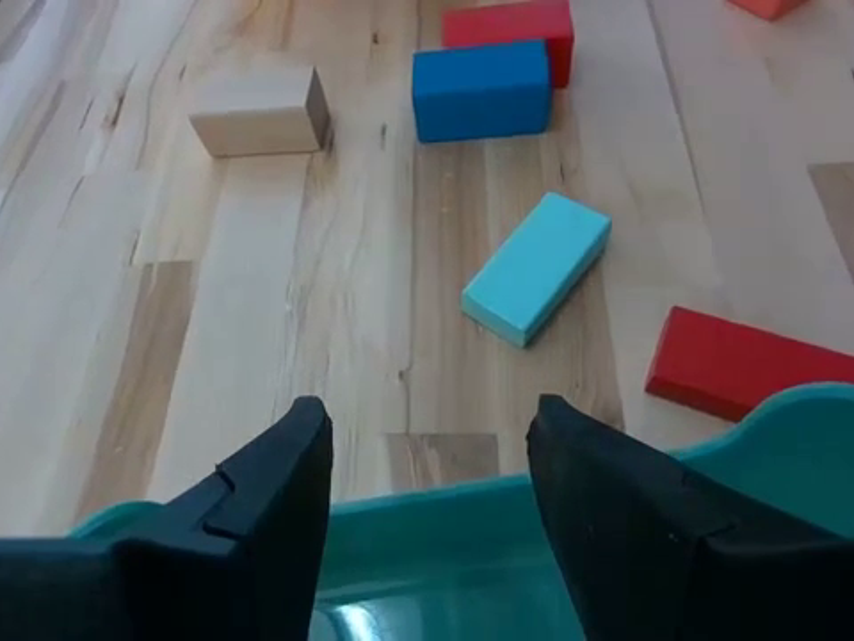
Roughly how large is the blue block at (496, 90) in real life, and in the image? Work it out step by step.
Actual size ≈ 6.0 cm
Opposite edges: (412, 99), (550, 85)
Apparent size = √((550 - 412)² + (99 - 85)²) = 139 px
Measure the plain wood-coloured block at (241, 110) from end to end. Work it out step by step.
Actual size ≈ 6.5 cm
Opposite edges: (190, 113), (325, 107)
Apparent size = √((325 - 190)² + (113 - 107)²) = 135 px
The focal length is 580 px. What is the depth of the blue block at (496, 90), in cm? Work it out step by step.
Depth = focal length · actual size / apparent size = 580 · 6.0 / 139 = 25.0 cm
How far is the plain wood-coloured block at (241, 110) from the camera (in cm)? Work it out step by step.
Depth = focal length · actual size / apparent size = 580 · 6.5 / 135 = 27.9 cm
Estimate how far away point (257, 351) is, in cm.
24.0
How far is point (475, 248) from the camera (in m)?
0.245
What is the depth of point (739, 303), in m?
0.213
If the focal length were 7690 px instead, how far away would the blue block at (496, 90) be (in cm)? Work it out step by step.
Depth = focal length · actual size / apparent size = 7690 · 6.0 / 139 = 331.9 cm
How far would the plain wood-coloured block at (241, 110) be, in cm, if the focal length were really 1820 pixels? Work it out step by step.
Depth = focal length · actual size / apparent size = 1820 · 6.5 / 135 = 87.6 cm
